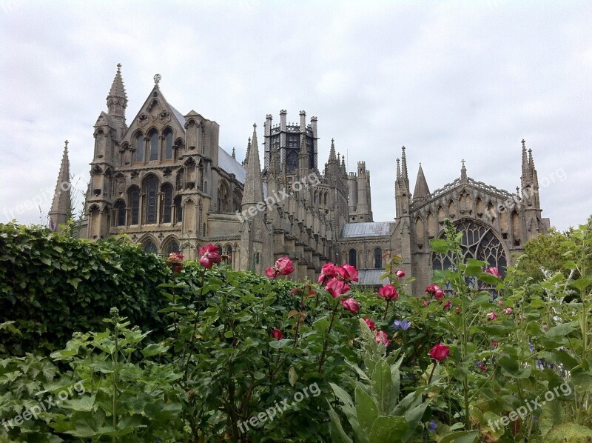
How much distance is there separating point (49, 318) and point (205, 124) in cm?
2450

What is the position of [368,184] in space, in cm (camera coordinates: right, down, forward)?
(1225, -634, 7812)

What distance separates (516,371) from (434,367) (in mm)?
576

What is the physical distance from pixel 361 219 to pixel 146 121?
47.1 metres

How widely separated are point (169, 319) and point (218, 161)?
87.9ft

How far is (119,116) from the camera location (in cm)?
3366

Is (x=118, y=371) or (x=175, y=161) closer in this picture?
(x=118, y=371)

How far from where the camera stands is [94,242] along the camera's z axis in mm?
8383

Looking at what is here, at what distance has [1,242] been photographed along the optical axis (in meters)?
6.83

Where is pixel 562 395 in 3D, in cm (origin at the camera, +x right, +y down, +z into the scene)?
(165, 108, 284)

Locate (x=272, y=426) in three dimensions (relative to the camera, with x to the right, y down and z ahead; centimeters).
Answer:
(-16, 144, 324)

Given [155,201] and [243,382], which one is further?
[155,201]

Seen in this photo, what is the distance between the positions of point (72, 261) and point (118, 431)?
19.7ft

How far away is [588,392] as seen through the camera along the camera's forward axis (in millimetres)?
3014

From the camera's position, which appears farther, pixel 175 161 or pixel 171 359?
pixel 175 161

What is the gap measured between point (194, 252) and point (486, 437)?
2555cm

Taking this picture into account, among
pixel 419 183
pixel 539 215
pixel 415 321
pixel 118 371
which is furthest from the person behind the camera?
pixel 419 183

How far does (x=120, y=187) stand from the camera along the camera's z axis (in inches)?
1250

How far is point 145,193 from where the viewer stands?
1233 inches

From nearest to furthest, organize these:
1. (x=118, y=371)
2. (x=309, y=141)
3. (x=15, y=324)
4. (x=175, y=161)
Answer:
(x=118, y=371) → (x=15, y=324) → (x=175, y=161) → (x=309, y=141)

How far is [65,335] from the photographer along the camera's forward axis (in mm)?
7488

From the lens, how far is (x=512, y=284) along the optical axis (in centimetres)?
467

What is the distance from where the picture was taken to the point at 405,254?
38.3 meters
